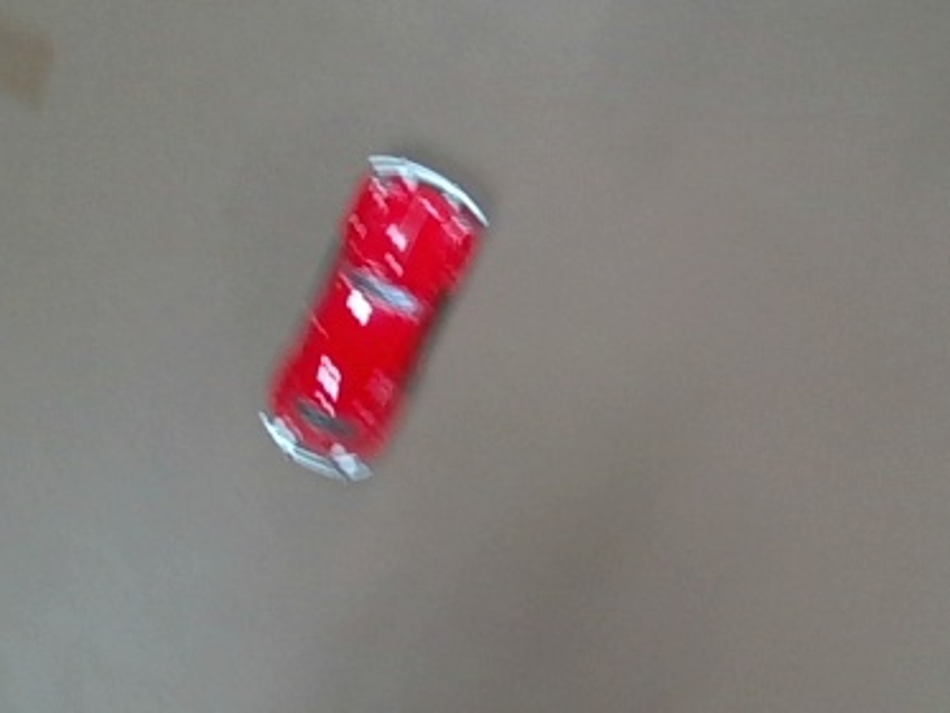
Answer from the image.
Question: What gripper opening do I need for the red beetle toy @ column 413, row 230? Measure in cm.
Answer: ~4.3 cm

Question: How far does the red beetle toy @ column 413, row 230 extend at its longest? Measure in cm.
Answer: ~12.3 cm

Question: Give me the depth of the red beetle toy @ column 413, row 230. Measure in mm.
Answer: ~358 mm

